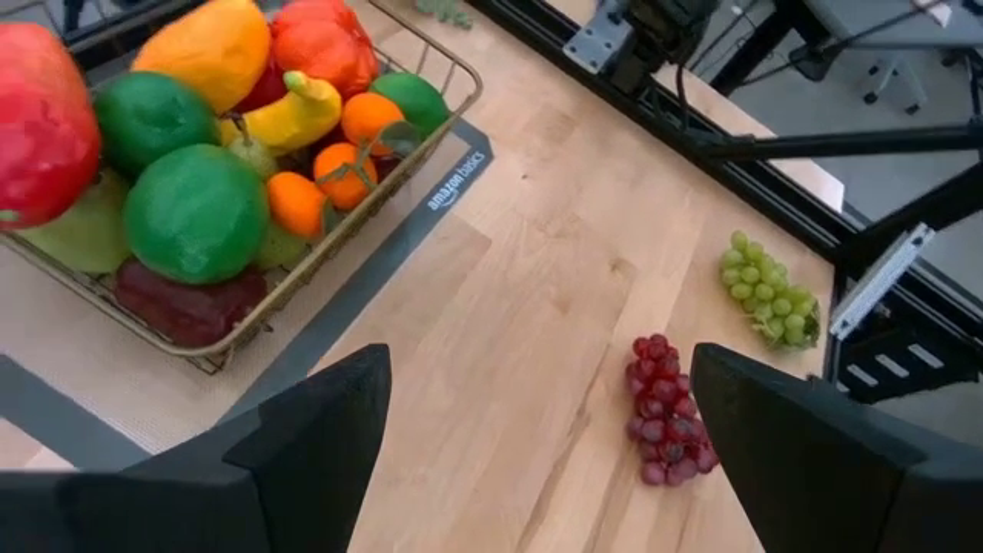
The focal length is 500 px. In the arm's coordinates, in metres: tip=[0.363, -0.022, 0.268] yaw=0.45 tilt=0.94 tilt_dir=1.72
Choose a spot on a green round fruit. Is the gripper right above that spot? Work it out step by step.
Green round fruit: at (195, 212)
Where the gripper would land: (356, 504)
Gap right in the image: about -0.115 m
Gap up in the image: about 0.118 m
Image right, in the arm's axes = (cos(yaw), sin(yaw)) = (cos(0.45), sin(0.45)) = (0.900, 0.435)
Image up, in the arm's axes = (-sin(yaw), cos(yaw)) = (-0.435, 0.900)
Move = gap right * image right + gap up * image up = -0.115 * (0.900, 0.435) + 0.118 * (-0.435, 0.900) = (-0.155, 0.056) m
Goal = tip + move = (0.363, -0.022) + (-0.155, 0.056) = (0.208, 0.034) m
Distance to move = sqrt((-0.155)^2 + 0.056^2) = 0.165 m
Lined up (within 0.02 m)? 0.165 >= 0.02, so no
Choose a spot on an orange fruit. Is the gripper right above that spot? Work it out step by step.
Orange fruit: at (298, 200)
Where the gripper would land: (356, 504)
Gap right in the image: about -0.072 m
Gap up in the image: about 0.158 m
Image right, in the arm's axes = (cos(yaw), sin(yaw)) = (cos(0.45), sin(0.45)) = (0.900, 0.435)
Image up, in the arm's axes = (-sin(yaw), cos(yaw)) = (-0.435, 0.900)
Move = gap right * image right + gap up * image up = -0.072 * (0.900, 0.435) + 0.158 * (-0.435, 0.900) = (-0.134, 0.111) m
Goal = tip + move = (0.363, -0.022) + (-0.134, 0.111) = (0.229, 0.089) m
Distance to move = sqrt((-0.134)^2 + 0.111^2) = 0.174 m
Lined up (within 0.02 m)? 0.174 >= 0.02, so no
